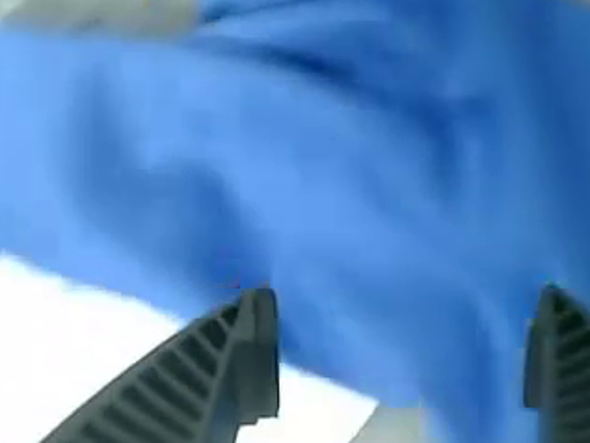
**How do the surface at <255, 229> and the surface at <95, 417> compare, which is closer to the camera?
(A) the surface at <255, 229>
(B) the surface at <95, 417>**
B

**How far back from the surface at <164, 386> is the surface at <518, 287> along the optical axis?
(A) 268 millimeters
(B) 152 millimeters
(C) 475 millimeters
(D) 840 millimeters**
B

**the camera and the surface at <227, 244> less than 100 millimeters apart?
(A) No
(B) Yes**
A

